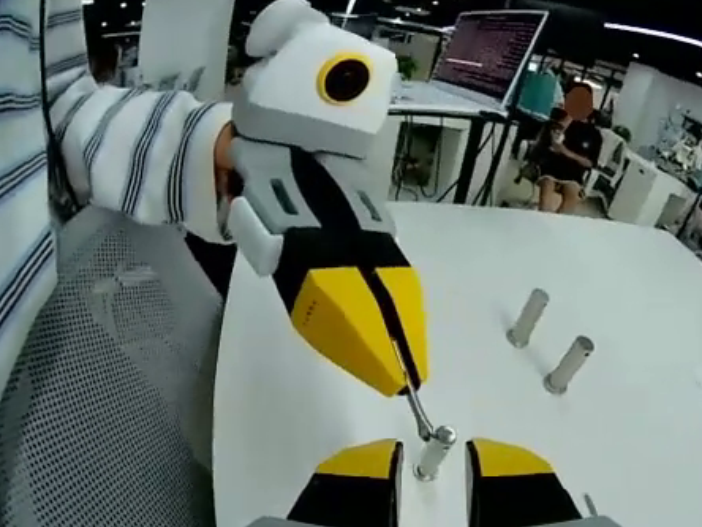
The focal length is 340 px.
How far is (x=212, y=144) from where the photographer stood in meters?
0.188

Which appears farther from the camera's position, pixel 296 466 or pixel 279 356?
pixel 279 356

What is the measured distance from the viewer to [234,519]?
6.62 inches

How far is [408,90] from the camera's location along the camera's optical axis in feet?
2.259

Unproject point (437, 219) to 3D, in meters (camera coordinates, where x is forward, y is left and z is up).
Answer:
(0.533, -0.139, 0.074)

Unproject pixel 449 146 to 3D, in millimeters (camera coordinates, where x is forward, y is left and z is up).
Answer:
(2001, -604, 763)

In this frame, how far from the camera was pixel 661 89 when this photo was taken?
298.6cm

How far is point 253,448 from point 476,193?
2049 millimetres

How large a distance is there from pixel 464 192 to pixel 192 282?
75.1cm

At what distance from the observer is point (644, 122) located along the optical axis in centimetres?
337.2

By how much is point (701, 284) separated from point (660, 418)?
1.897 feet

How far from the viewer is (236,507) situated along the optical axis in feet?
0.578

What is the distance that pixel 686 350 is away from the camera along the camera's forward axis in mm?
298

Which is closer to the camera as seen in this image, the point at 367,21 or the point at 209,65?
the point at 209,65

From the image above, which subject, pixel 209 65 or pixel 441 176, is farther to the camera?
pixel 209 65

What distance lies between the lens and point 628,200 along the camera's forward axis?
2.467 m

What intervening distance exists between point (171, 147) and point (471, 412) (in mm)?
306
